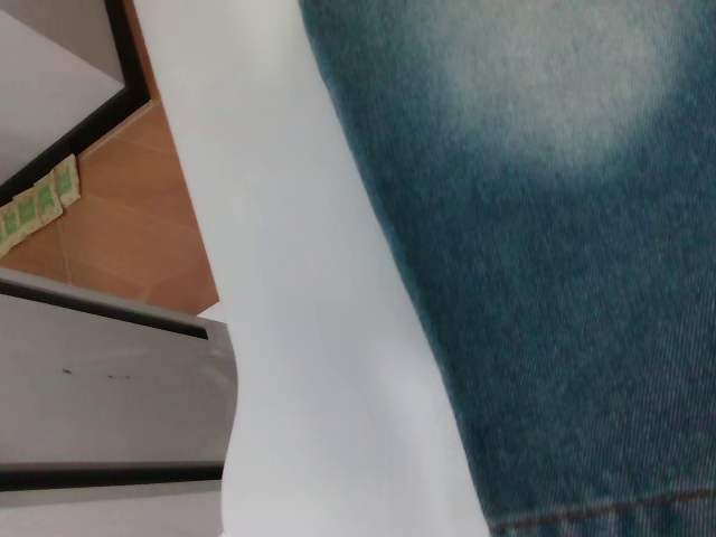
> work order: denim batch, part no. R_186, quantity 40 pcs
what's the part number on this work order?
R_186
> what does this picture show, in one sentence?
it's a close view of blue denim fabric on a white surface, with a bit of tiled floor and some pale panels visible on the left.
> dist point (690, 360) to the stitched hem @ (604, 518), in inches? Just the number.
2.0
> How far into the scene is the stitched hem @ (604, 518), counting from the camera, in inches? Just the number.
7.6
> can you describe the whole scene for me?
a piece of faded blue denim lies on a smooth white surface, with a line of stitching near the bottom right. off to the left there's a brownish-orange floor, some grey and white panels with dark edges, and a strip of green and cream pieces.
> Camera distance of point (595, 176), in inches? Just the number.
8.9
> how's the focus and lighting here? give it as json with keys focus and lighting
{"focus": "somewhat soft", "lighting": "fairly even, no harsh shadows"}
